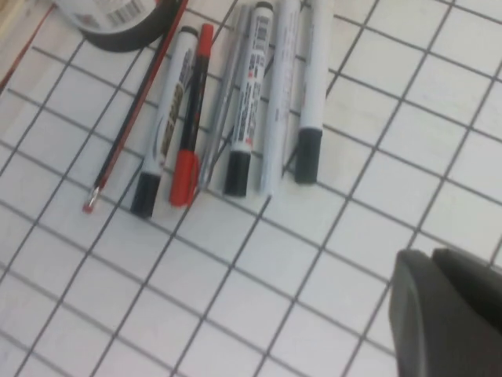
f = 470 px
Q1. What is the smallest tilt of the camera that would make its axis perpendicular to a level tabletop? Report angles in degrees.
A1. ~16 degrees.

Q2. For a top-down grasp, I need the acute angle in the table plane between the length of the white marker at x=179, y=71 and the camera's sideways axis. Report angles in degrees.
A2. ~77 degrees.

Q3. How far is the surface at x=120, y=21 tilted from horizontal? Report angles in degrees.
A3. ~89 degrees.

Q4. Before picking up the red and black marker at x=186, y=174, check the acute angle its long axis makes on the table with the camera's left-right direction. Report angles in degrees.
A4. ~82 degrees.

